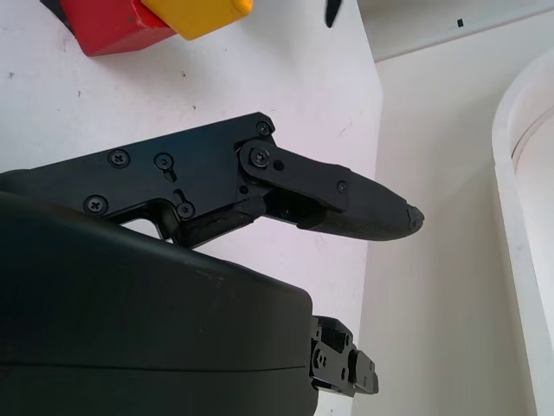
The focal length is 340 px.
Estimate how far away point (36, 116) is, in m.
0.168
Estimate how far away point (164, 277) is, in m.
0.061
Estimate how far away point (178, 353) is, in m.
0.061
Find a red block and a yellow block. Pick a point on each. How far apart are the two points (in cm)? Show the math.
Red block: pixel (108, 26), depth ≈ 17.7 cm
Yellow block: pixel (193, 17), depth ≈ 17.5 cm
Difference across the image ≈ 4.5 cm
Depth difference = 17.7 - 17.5 = 0.2 cm
Total distance = √(difference across the image² + depth difference²) = √(4.5² + 0.2²) = 4.5 cm
